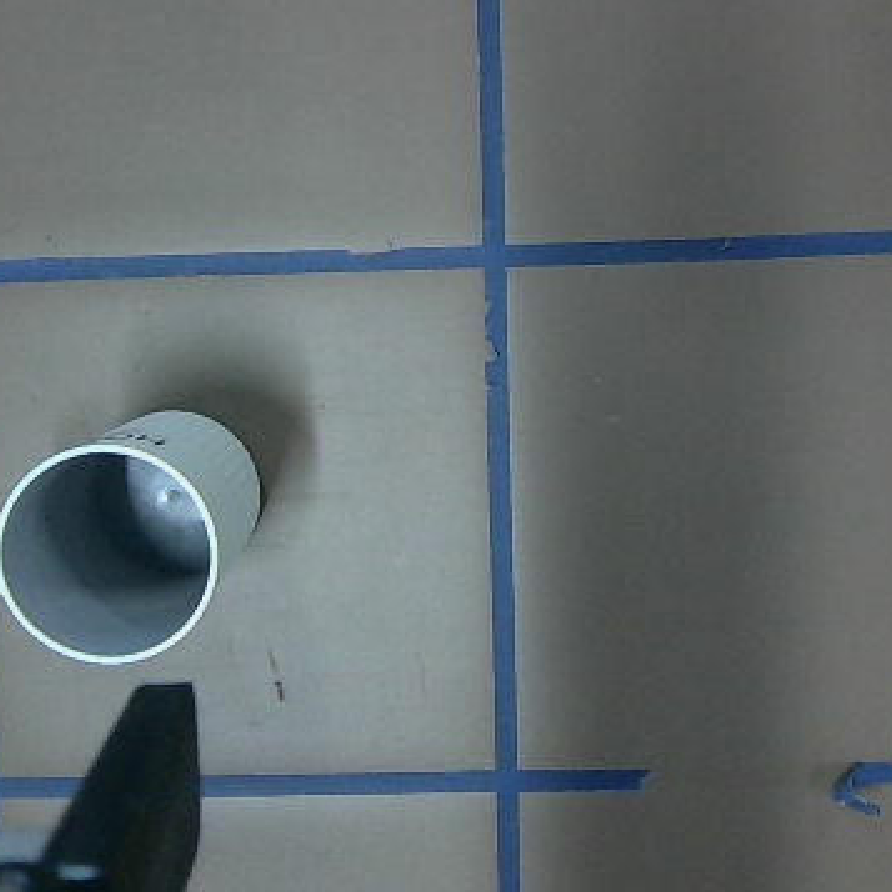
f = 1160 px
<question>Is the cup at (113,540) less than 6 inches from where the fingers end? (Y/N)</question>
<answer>N</answer>
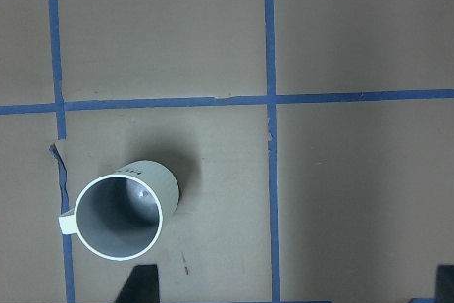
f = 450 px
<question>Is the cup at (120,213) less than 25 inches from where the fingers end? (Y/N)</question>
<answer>Y</answer>
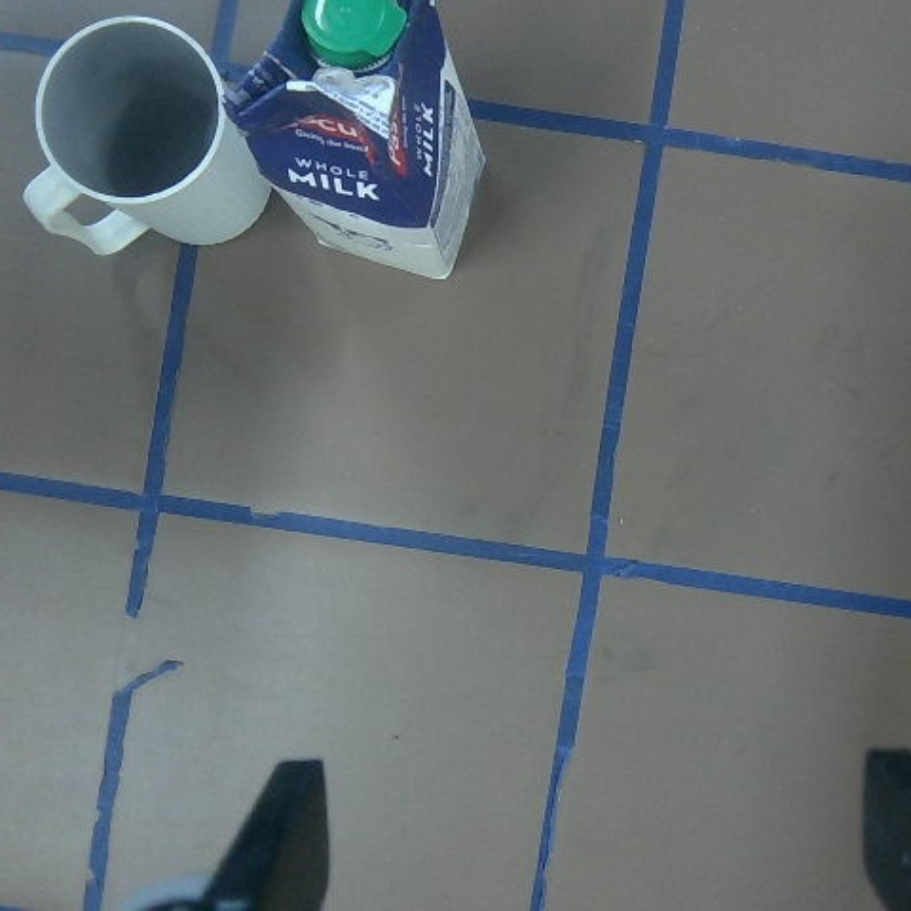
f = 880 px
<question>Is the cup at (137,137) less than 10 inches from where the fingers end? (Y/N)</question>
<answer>N</answer>
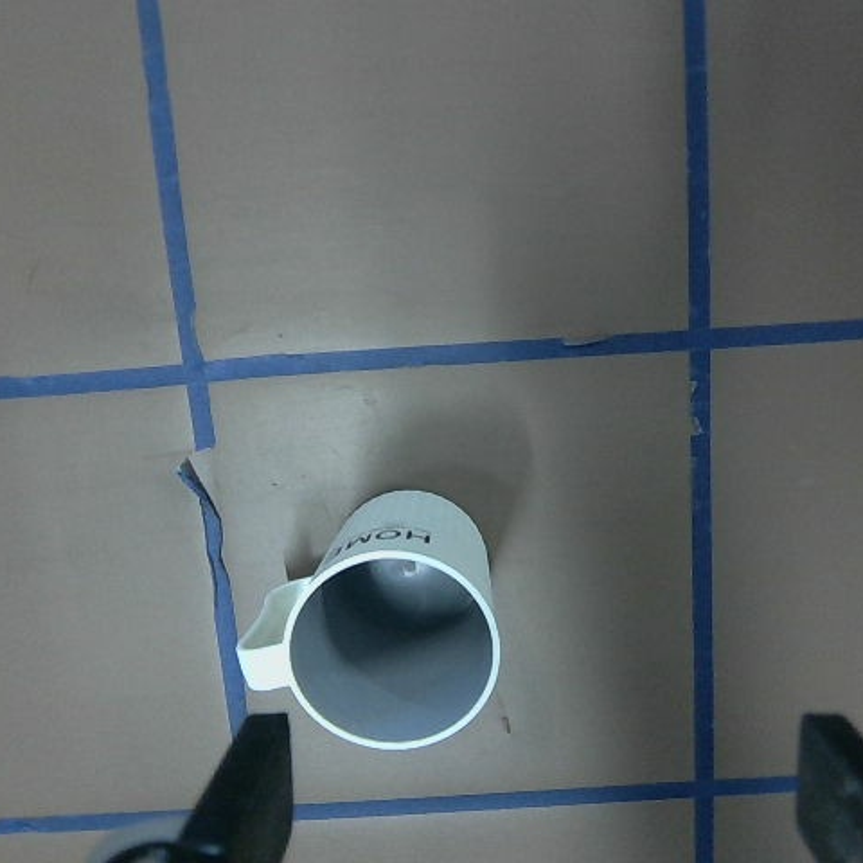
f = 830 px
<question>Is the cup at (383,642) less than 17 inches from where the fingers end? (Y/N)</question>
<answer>Y</answer>
